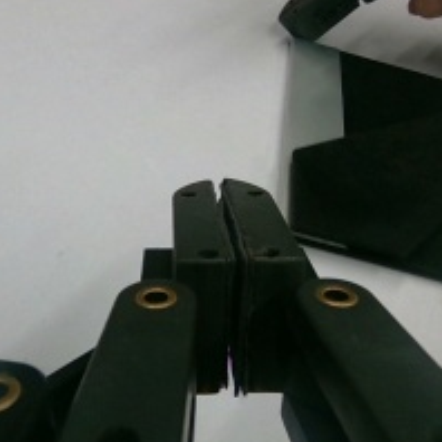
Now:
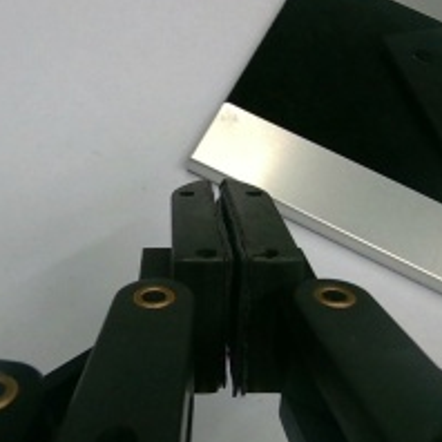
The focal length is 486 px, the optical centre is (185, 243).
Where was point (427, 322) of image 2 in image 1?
hidden
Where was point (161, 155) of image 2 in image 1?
[7, 169]
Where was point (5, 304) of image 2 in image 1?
out of view
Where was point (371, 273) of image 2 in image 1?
hidden
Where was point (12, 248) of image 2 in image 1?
out of view
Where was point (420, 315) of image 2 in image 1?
hidden
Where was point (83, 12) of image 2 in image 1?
out of view
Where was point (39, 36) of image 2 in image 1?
out of view
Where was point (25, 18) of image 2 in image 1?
out of view
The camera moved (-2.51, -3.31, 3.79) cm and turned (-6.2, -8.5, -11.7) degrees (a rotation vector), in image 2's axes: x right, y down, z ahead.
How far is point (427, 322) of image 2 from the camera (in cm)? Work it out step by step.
Match in image 1: hidden, so can't triangulate
Depth by eye ~ 14.7 cm
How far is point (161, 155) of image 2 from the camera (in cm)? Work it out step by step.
Match in image 1: (7, 169)
Lens distortion: small
Without the rotation = (7, 169) rotated by (6.2, 8.5, 11.7) degrees = (105, 91)
Parallax in y = 91 - 155 = -64 px
Pixels from centre = 91 - 243 = -152 px
Depth = (focal length * move down - pixels from centre * move ahead) / parallax = (486 * (-3.31) - (-152) * 3.79) / (-64) = (-1608.66 - (-576.08)) / (-64) = -1032.58 / (-64) = 16.1 cm
